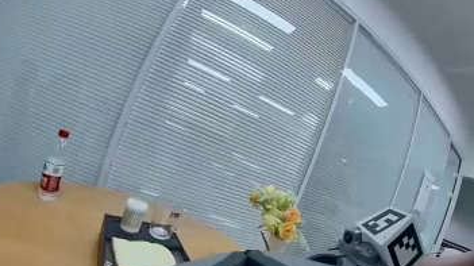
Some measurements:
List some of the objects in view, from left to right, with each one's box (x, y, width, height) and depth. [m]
- white jar: [120, 197, 29, 37], 0.463 m
- clear glass cup: [149, 203, 31, 37], 0.495 m
- yellow flower bouquet: [250, 185, 51, 57], 0.460 m

